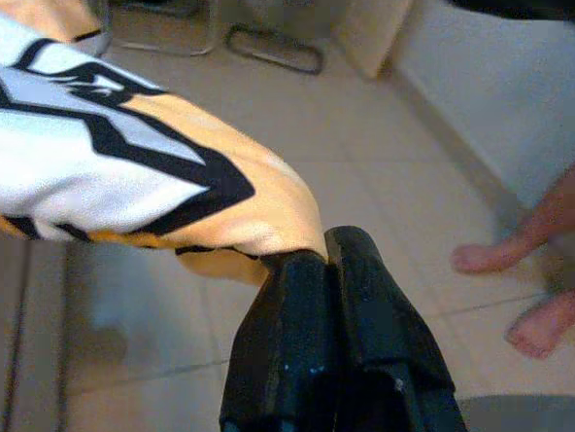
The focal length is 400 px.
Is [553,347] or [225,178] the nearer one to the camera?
[225,178]

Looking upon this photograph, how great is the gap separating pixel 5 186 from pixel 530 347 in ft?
3.661

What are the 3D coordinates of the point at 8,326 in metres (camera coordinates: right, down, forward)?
(-0.308, 0.122, 0.438)

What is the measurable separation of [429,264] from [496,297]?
7.57 inches

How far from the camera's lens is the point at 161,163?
0.264 feet

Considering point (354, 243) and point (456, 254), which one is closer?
point (354, 243)

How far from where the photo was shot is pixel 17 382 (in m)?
0.455

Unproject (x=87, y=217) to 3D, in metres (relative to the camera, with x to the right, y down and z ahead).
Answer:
(-0.039, 0.000, 0.078)

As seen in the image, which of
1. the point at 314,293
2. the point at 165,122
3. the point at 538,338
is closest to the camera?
the point at 314,293

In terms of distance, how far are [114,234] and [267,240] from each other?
1.24 inches

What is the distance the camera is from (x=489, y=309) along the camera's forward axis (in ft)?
3.184

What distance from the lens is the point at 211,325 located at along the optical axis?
75.5cm

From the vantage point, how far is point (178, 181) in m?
0.079

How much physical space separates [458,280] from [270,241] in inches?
40.34

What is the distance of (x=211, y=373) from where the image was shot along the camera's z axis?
0.695m

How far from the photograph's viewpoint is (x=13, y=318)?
1.487ft

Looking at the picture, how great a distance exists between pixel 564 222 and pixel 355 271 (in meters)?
1.098

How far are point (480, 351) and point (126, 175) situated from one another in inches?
38.74

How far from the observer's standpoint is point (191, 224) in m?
0.080

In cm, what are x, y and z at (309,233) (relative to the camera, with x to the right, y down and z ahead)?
(0.5, 0.4, 8.3)

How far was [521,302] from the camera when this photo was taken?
40.30 inches

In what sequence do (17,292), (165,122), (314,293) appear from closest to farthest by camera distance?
(314,293) < (165,122) < (17,292)
